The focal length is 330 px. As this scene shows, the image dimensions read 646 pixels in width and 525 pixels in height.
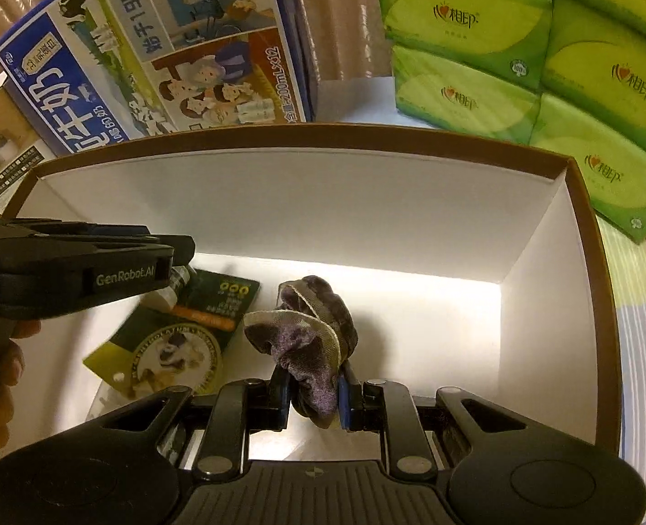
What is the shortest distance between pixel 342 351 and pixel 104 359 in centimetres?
16.6

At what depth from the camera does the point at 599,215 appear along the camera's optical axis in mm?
221

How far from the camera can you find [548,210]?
0.434ft

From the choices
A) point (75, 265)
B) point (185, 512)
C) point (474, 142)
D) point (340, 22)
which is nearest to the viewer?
point (185, 512)

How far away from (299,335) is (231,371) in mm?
107

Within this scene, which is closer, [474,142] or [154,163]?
[474,142]

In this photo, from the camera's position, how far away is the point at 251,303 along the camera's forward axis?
226 mm

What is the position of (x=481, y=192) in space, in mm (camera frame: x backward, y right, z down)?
(-139, 71, -32)

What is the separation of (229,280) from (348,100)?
0.746 feet

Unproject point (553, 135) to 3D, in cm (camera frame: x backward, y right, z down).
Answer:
(-20.3, 17.6, -10.0)

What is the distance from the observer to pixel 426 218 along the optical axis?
0.165m

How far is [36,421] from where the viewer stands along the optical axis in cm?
18.3

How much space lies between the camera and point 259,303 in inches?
8.87

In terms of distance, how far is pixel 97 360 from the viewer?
18.1cm

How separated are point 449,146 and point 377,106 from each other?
224 millimetres

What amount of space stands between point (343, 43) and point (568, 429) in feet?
4.120

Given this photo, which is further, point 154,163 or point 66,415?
point 66,415

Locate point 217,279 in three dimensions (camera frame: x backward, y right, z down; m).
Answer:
(-0.236, -0.076, 0.012)

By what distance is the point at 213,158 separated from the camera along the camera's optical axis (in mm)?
158

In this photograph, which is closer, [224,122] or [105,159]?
[105,159]

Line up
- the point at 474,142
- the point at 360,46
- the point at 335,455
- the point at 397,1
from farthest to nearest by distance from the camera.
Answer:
the point at 360,46 > the point at 397,1 > the point at 335,455 > the point at 474,142

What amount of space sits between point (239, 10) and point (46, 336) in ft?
0.964

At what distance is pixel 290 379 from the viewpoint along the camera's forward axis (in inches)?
4.45
